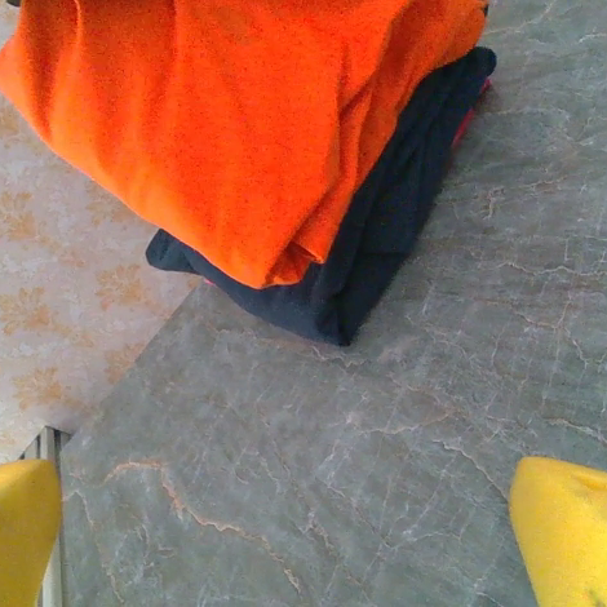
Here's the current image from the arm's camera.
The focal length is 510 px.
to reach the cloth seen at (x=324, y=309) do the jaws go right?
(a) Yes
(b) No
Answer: (a)
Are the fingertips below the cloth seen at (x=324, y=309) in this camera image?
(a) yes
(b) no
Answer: (a)
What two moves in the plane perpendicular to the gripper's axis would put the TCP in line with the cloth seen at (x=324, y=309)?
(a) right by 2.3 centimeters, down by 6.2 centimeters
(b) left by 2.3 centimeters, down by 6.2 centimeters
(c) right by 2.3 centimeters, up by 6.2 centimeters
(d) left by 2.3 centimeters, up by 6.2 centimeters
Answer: (a)
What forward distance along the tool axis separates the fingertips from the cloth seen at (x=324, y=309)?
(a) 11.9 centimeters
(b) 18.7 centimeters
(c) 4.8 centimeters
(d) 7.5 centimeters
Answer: (b)
